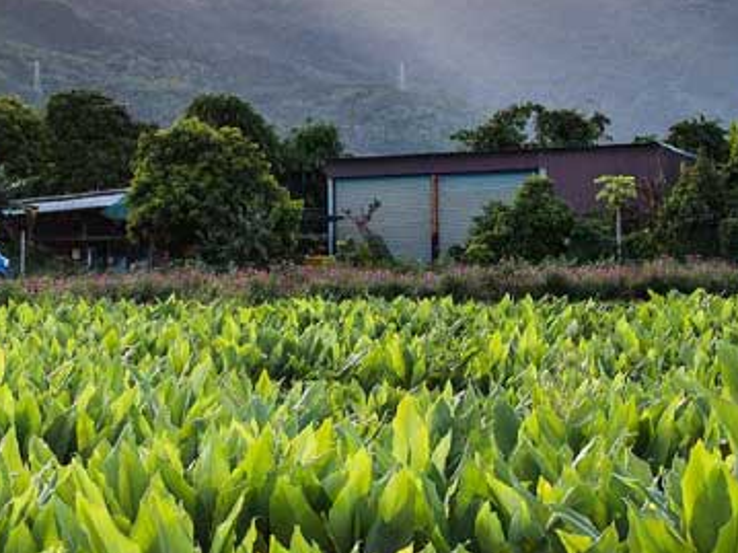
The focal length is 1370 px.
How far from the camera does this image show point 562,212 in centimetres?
4083

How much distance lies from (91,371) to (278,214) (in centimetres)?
3963

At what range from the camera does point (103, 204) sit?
61529 millimetres

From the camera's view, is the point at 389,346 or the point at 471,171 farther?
the point at 471,171

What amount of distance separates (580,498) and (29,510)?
3.71 feet

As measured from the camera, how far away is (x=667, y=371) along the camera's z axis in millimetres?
5908

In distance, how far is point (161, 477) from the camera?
9.62ft

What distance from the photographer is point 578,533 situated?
264cm

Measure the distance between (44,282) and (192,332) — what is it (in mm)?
13616

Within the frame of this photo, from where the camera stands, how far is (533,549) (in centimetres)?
286

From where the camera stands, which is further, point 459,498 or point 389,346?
point 389,346

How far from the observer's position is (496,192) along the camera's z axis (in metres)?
56.7

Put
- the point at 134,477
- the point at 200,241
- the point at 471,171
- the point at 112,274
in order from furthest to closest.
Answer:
1. the point at 471,171
2. the point at 200,241
3. the point at 112,274
4. the point at 134,477

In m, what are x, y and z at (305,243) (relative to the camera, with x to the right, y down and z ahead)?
(-2.81, -1.42, 58.52)

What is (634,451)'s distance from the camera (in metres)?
3.89

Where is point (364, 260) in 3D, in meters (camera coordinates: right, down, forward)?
(-0.20, -0.50, 40.32)

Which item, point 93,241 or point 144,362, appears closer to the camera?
point 144,362

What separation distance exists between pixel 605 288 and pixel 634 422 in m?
17.2

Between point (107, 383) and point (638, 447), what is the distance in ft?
5.66

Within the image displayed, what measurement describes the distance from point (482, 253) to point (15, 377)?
35.5 meters

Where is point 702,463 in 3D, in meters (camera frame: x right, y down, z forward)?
(0.60, 0.34, 2.63)

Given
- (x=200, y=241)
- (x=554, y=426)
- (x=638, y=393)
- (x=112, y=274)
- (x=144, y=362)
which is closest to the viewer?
(x=554, y=426)

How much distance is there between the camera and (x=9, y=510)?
2657 millimetres
